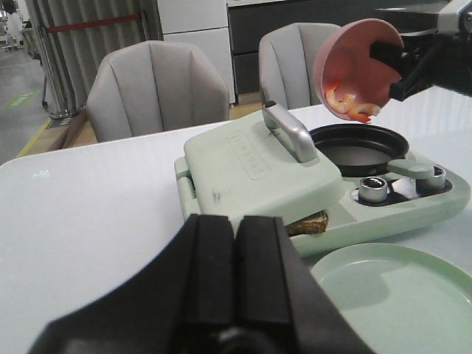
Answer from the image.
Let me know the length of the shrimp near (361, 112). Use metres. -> 0.045 metres
